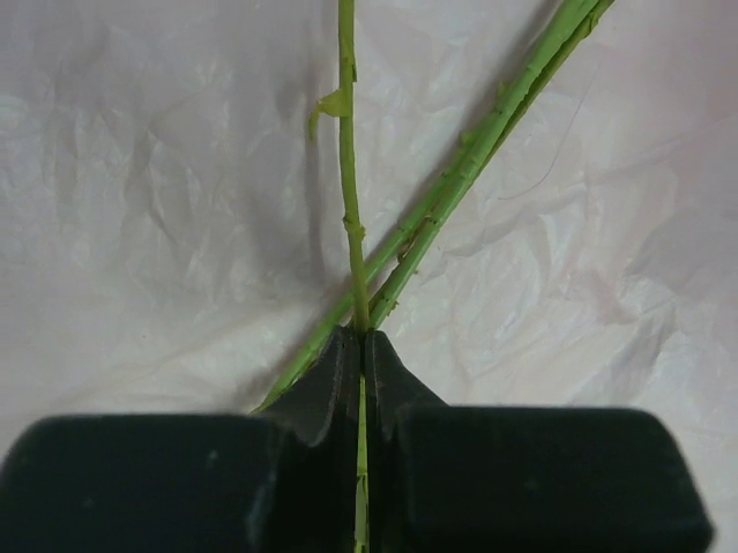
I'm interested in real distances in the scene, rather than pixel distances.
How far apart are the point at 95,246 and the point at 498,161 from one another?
4.96 inches

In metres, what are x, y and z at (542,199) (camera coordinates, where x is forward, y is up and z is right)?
(0.164, 0.028, 0.063)

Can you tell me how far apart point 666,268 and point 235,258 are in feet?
0.58

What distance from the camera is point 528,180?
0.16 m

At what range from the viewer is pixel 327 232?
144mm

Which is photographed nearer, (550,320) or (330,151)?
(330,151)

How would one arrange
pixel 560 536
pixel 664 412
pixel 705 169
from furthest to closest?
pixel 664 412 → pixel 705 169 → pixel 560 536

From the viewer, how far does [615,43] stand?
142mm

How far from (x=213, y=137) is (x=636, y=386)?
21.7 cm

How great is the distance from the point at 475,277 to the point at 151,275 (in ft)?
0.37

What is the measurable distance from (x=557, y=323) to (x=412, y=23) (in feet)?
0.45

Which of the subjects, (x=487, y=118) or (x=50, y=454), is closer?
(x=50, y=454)

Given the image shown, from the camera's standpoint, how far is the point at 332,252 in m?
0.15

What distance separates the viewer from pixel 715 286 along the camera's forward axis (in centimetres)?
19.6

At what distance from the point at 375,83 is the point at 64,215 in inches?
3.57

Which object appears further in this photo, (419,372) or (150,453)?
(419,372)

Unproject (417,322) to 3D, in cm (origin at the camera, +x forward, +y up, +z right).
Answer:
(17.6, -1.8, 1.9)

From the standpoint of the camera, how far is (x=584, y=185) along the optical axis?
16.6cm

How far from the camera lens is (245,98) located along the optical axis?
0.12m

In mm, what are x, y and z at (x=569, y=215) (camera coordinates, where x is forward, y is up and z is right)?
(171, 23, 76)

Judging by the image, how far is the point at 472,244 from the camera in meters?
0.17

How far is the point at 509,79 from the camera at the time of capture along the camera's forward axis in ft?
0.45

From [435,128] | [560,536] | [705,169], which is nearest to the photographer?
[560,536]
